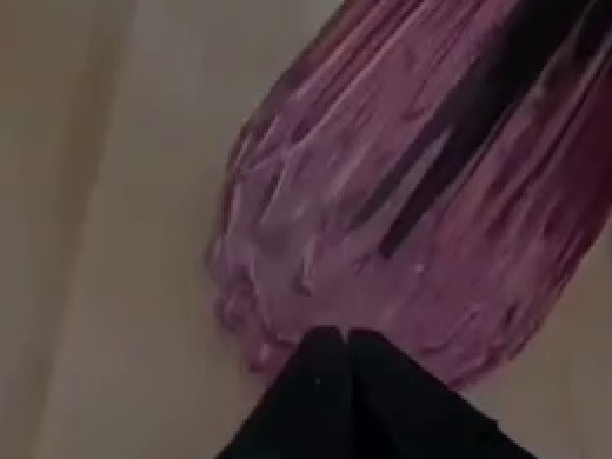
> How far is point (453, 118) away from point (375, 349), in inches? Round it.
About 2 inches
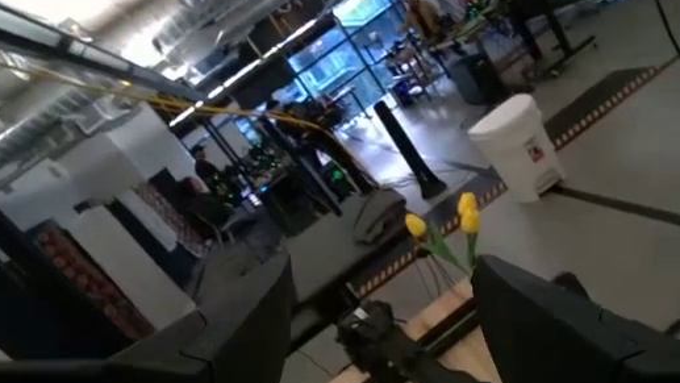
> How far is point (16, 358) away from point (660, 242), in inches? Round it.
About 152 inches
